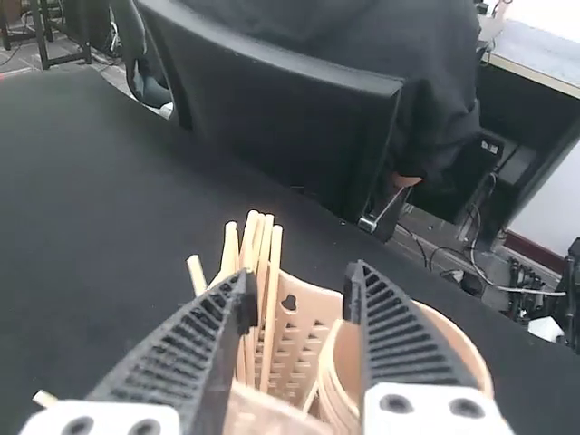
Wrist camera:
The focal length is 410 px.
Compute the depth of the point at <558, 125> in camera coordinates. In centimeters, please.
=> 118.0 centimetres
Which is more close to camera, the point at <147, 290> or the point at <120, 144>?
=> the point at <147, 290>
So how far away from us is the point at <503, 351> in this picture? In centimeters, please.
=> 42.9 centimetres
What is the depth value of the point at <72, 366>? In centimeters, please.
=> 32.5 centimetres
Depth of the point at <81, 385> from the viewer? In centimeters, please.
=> 31.7 centimetres
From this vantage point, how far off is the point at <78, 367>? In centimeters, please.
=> 32.5 centimetres
